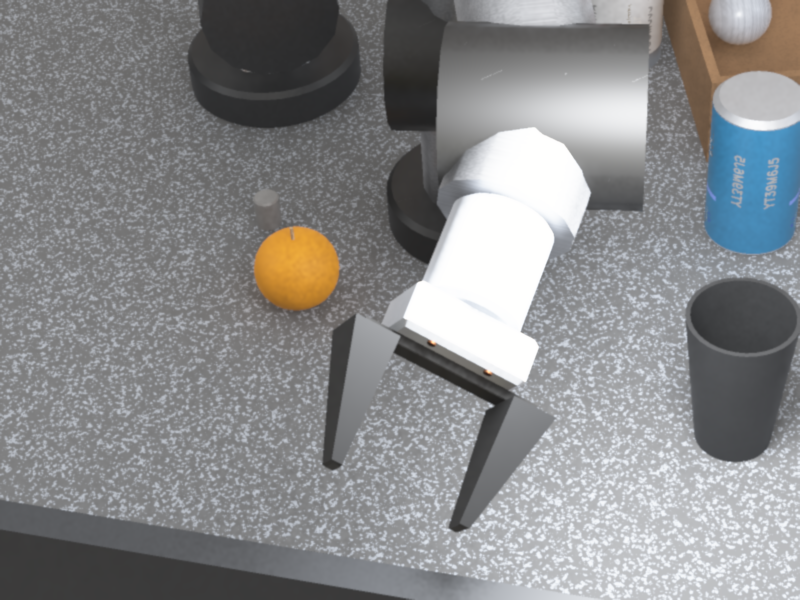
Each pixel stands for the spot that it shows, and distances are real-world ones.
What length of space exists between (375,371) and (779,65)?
0.683m

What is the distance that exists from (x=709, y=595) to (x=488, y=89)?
34.7 cm

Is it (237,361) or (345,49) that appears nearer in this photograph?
(237,361)

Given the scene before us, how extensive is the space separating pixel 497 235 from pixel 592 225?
0.410 metres

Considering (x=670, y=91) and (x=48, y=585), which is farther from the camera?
(x=670, y=91)

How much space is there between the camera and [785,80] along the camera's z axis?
1.269 meters

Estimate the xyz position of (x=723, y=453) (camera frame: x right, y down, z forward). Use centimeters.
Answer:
(20.8, 9.9, 117.1)

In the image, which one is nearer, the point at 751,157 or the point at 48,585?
the point at 48,585

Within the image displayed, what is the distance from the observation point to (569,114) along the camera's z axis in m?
0.967

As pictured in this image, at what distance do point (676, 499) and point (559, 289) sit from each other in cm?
21.0

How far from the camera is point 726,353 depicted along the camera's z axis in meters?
1.098

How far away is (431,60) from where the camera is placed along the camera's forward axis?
122.3cm

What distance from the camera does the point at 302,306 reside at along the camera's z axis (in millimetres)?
1283

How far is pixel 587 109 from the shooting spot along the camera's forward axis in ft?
3.167

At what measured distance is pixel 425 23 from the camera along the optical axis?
1.226 meters

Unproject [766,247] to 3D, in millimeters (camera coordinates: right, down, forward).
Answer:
(264, -38, 1310)

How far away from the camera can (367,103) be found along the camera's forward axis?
148.1 centimetres
